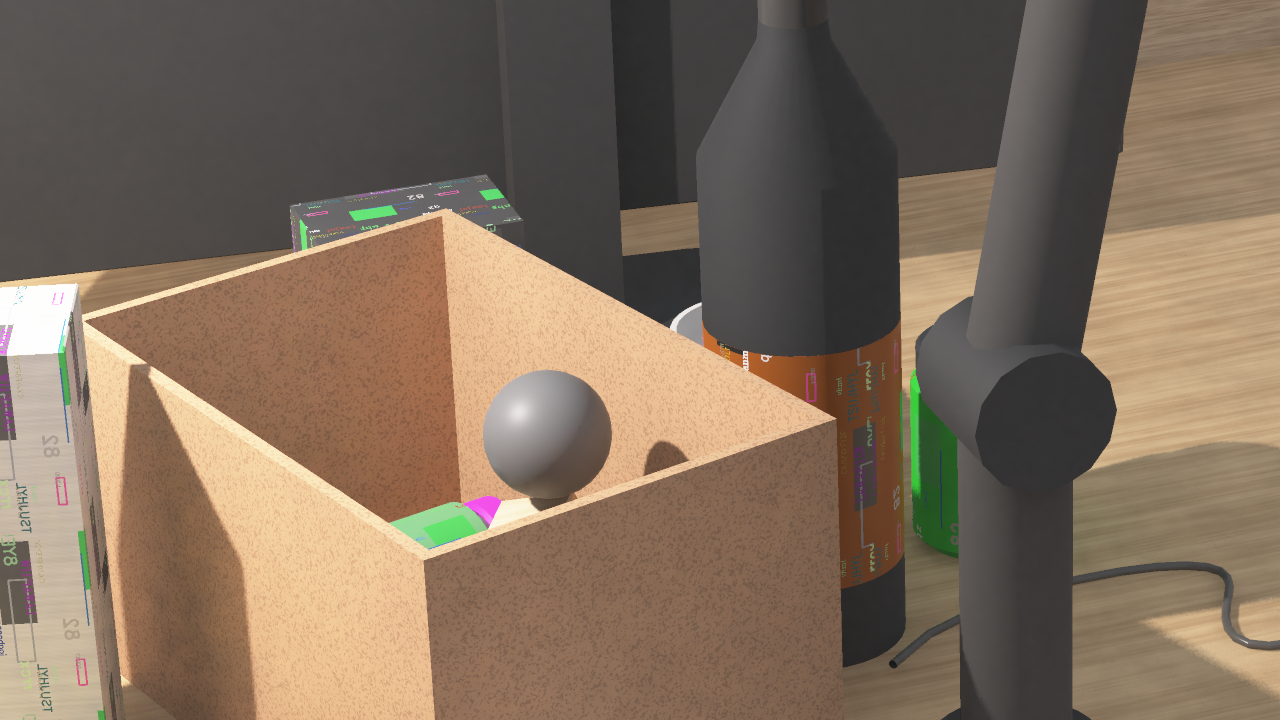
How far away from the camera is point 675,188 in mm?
2139

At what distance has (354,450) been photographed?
1.899 metres

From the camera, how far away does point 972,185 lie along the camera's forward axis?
2344mm

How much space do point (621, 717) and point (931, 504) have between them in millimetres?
306

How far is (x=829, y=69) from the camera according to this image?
5.695ft

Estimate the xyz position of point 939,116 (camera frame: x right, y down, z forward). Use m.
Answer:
(0.159, -0.129, 2.153)

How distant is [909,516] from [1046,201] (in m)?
0.413

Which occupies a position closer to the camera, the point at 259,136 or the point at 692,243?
the point at 259,136

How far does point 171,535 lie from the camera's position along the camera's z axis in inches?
69.18

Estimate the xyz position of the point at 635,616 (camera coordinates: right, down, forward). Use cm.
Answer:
(-0.2, 10.3, 163.6)

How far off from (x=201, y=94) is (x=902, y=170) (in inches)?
14.84

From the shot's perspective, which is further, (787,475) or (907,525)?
(907,525)

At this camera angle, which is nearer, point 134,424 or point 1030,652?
point 1030,652

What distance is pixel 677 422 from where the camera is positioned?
1759mm

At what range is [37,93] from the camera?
6.719 feet

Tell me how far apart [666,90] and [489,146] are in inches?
3.82

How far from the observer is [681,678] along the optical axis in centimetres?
166.2
